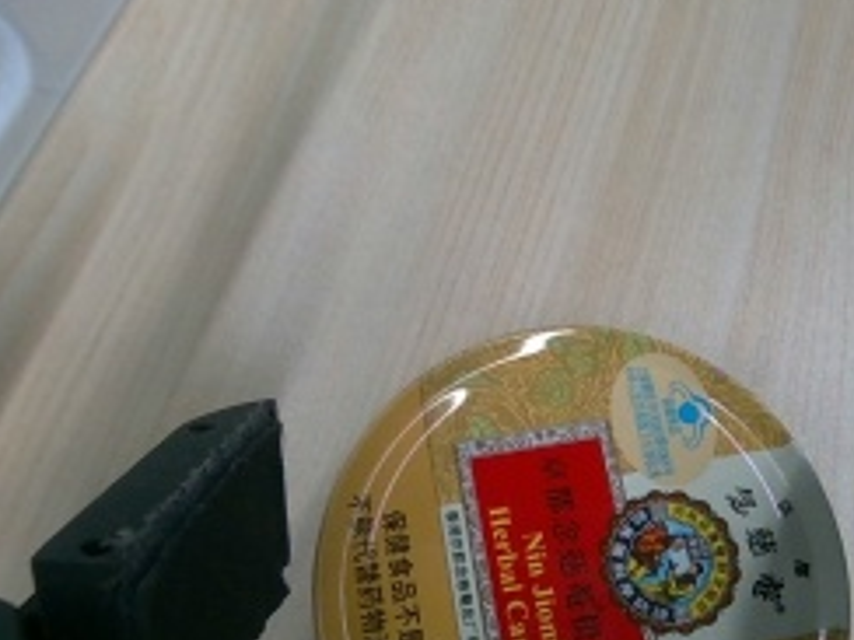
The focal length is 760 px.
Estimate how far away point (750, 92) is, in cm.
15.4
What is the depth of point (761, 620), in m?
0.10
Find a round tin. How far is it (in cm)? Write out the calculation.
Location: (582, 585)
Opposite edges: (316, 570), (845, 570)
Apparent size = 845 − 316 = 529 px
Actual size ≈ 7.0 cm
Depth = focal length × actual size ÷ apparent size = 760 × 7.0 ÷ 529 = 10.1 cm
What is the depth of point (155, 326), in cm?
13.1
